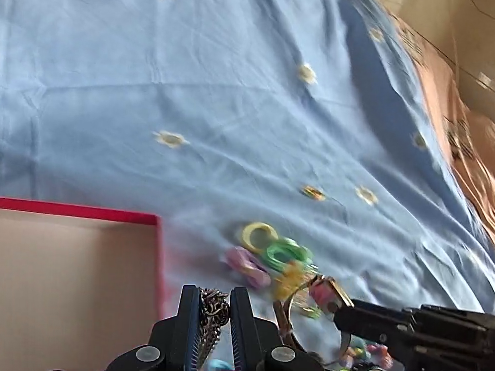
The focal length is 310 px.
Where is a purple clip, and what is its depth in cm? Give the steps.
Location: (240, 258)
Endpoints: (229, 249), (268, 285)
Apparent span = sqrt((268 - 229)^2 + (285 - 249)^2) = 53 px
Real span: about 5.3 cm
Depth = focal length * real span / apparent span = 310 * 5.3 / 53 = 31.0 cm
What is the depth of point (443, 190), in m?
0.57
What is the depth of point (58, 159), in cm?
35.0
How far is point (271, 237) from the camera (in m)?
0.34
